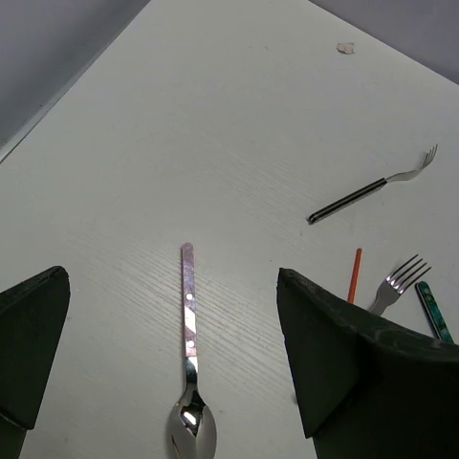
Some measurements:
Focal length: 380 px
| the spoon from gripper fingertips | 22.4 centimeters |
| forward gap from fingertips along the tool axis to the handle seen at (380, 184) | 25.4 centimeters |
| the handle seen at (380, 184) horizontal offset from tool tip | 24.1 centimeters right |
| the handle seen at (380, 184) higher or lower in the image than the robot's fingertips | higher |
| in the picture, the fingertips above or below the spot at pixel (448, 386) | above |
